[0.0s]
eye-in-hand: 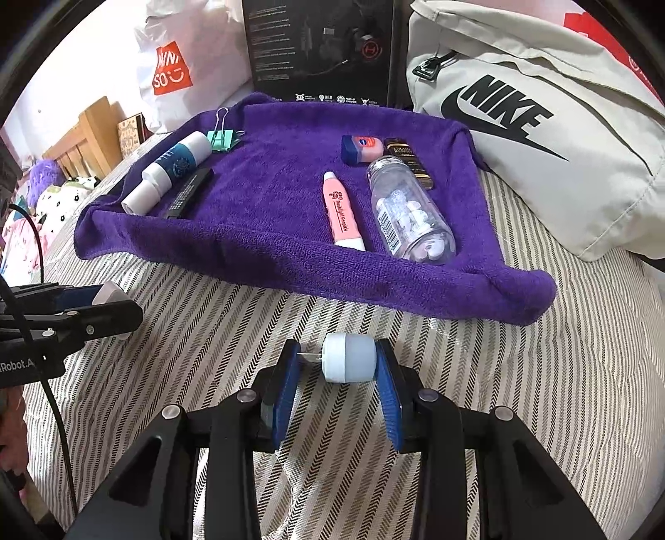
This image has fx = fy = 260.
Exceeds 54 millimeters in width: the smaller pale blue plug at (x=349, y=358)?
Nope.
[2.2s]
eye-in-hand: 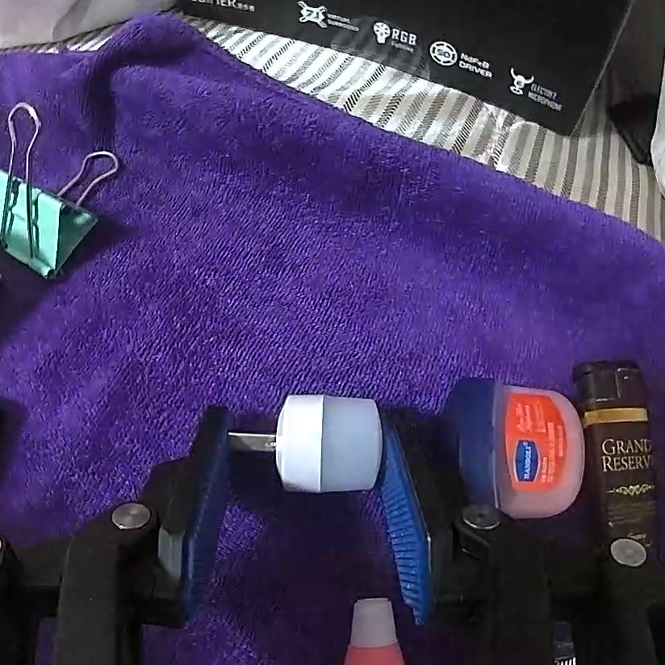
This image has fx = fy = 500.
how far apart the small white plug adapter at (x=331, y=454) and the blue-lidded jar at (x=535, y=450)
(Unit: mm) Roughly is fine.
Looks like 48 millimeters.
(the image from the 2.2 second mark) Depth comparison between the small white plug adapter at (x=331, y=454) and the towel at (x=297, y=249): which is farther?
The towel is farther.
